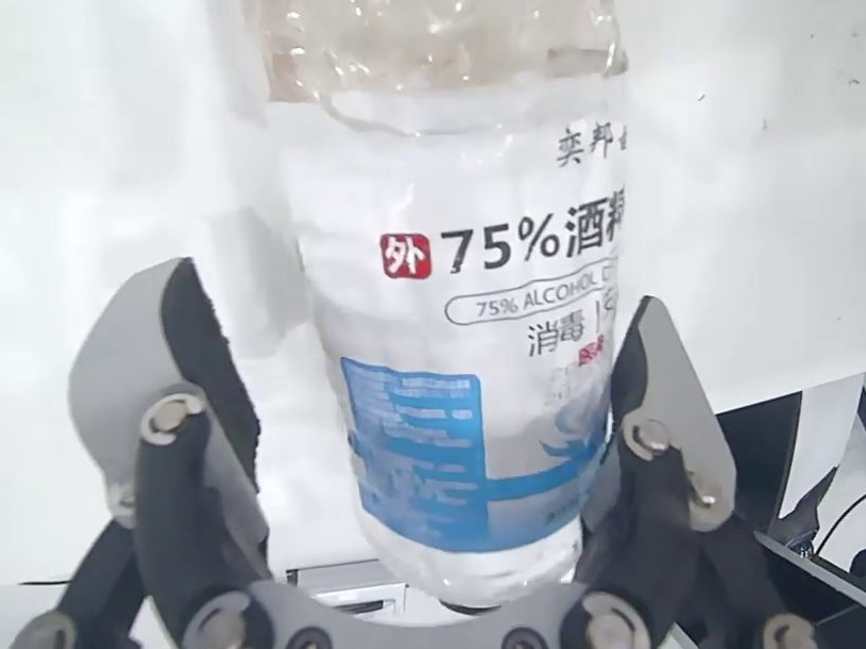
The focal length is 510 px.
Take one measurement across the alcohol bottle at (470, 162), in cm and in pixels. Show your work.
Actual size ~ 5.3 cm
Edges: (273, 175), (625, 152)
Size in the image = sqrt((625 - 273)**2 + (175 - 152)**2) = 353 px
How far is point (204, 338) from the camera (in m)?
0.104
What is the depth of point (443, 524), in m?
0.101
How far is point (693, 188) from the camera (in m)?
0.145
